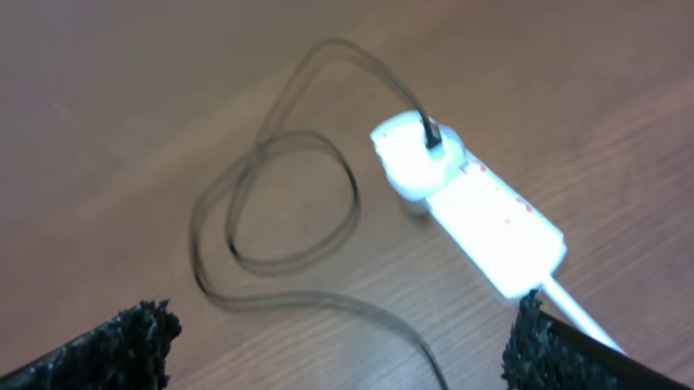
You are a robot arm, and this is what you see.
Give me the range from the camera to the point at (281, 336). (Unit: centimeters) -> 31.5 cm.
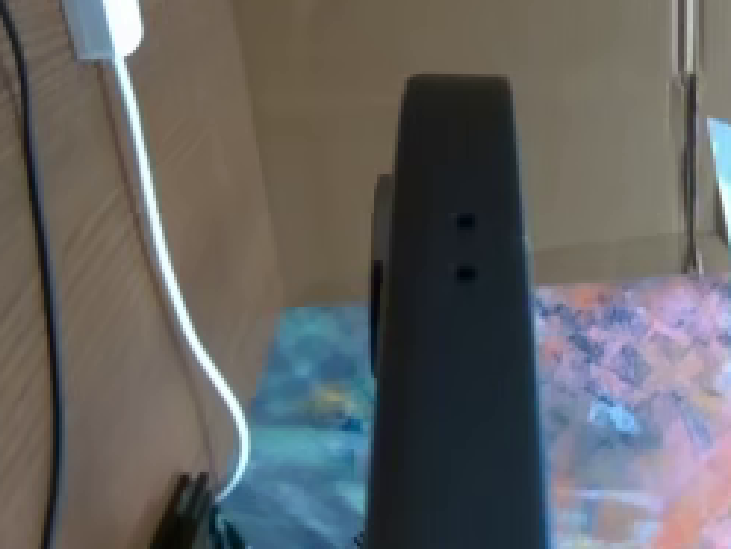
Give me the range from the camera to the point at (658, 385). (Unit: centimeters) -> 109.8 cm.
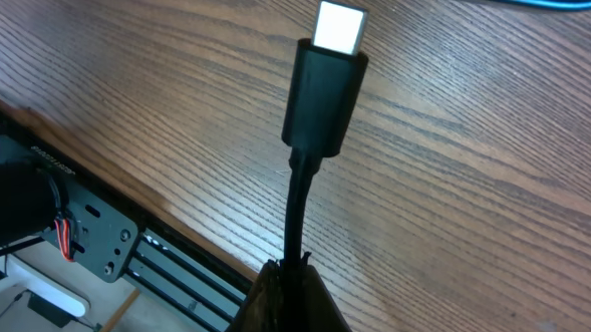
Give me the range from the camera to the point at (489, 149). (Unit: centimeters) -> 23.1 cm.
